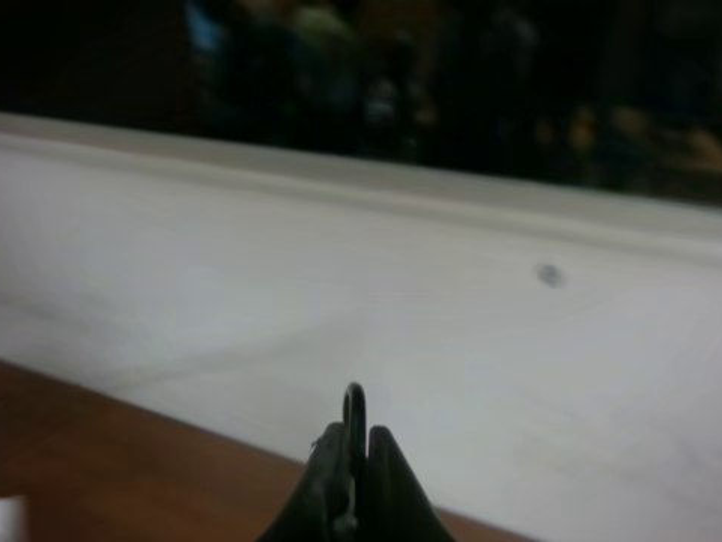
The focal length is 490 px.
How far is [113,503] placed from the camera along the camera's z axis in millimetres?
573

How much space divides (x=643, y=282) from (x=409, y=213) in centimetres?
20.0

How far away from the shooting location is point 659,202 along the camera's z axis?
39.1 cm

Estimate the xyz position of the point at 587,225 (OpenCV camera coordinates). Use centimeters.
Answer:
(18.2, -3.7, 39.1)

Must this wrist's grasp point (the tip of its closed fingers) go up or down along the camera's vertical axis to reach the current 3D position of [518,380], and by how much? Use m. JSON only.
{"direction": "down", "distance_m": 0.071}

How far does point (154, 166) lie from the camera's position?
0.52 m

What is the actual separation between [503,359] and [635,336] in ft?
0.38

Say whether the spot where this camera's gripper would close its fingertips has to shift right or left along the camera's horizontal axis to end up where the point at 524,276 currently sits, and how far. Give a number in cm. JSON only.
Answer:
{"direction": "right", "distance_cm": 14.2}

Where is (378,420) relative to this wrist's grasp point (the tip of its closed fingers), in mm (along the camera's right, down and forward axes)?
(19, 137, 464)

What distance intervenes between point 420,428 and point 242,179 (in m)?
0.33

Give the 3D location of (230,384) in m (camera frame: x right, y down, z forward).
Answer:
(-0.165, 0.145, 0.621)

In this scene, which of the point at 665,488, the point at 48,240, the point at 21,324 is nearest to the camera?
the point at 665,488

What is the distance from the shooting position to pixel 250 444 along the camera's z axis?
25.91 inches

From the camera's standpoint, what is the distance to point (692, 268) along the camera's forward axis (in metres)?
0.37

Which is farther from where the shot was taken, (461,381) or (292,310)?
(292,310)

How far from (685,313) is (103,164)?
1.928 feet

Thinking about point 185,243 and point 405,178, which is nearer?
point 405,178

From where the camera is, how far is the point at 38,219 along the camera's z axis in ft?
2.02

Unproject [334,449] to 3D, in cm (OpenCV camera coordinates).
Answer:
(-0.4, 2.9, 7.9)

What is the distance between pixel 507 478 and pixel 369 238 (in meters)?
0.30

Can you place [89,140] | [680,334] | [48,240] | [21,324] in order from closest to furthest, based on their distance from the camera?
[680,334] → [89,140] → [48,240] → [21,324]

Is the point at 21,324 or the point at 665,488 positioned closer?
the point at 665,488

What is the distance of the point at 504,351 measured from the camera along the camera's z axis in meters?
0.46

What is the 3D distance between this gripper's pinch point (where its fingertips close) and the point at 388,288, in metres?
0.39

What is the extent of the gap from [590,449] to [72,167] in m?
0.63

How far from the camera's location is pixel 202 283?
0.56m

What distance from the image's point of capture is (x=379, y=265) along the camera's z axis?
1.544 feet
